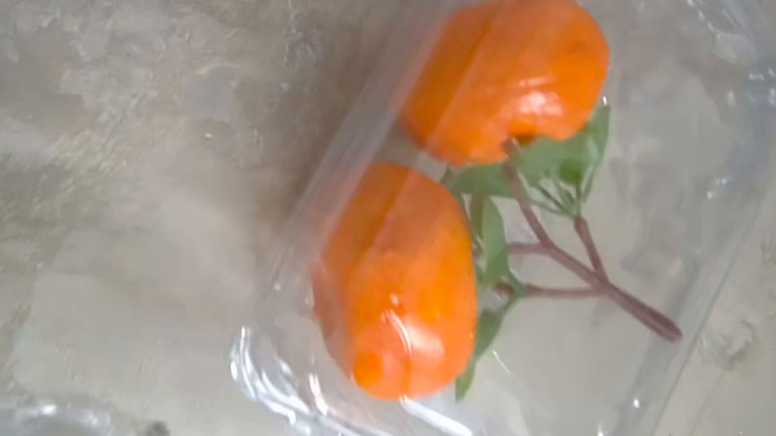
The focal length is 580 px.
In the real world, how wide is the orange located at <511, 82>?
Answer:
About 0.039m across.
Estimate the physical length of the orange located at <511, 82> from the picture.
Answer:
It comes to about 0.062m.
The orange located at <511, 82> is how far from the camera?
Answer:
About 0.159m.
